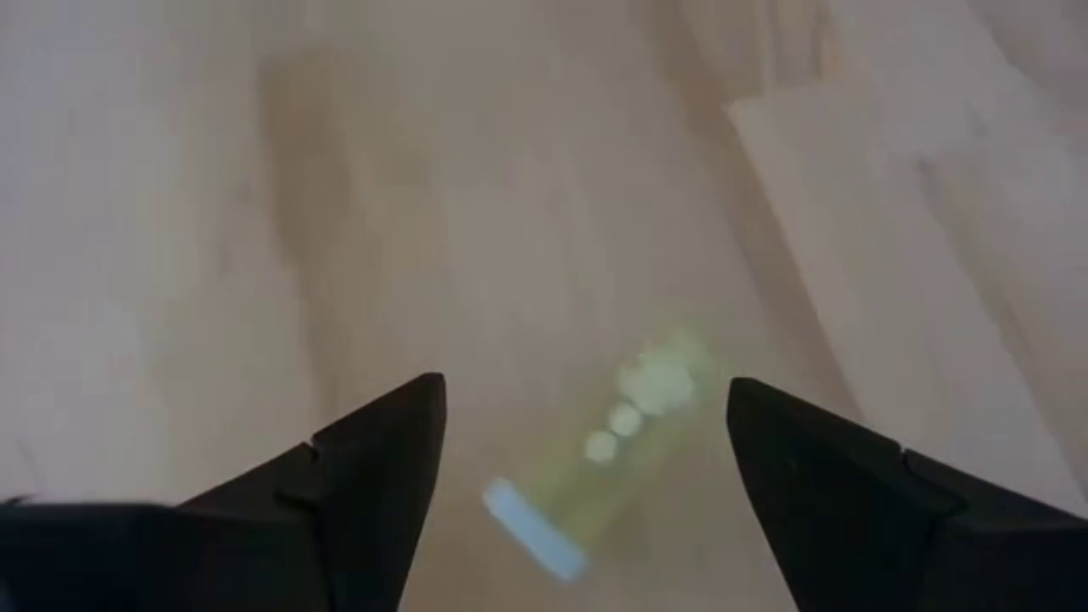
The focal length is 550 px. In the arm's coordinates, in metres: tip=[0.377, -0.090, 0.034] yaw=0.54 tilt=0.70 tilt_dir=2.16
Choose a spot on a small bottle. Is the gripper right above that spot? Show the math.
Small bottle: pixel (556, 504)
Going straight down, the gripper lands at: (593, 431)
Error right in the image ≈ -0.011 m
Error up in the image ≈ -0.018 m
Image right, in the arm's axes = (cos(yaw), sin(yaw)) = (cos(0.54), sin(0.54)) = (0.858, 0.514)
Image up, in the arm's axes = (-sin(yaw), cos(yaw)) = (-0.514, 0.858)
Move = error right × image right + error up × image up = -0.011 × (0.858, 0.514) + (-0.018) × (-0.514, 0.858) = (0.000, -0.021) m
Goal = tip + move = (0.377, -0.090) + (0.000, -0.021) = (0.377, -0.111) m
Distance to move = √(0.000² + (-0.021)²) = 0.021 m
Lined up (within 0.02 m)? 0.021 ≥ 0.02, so no
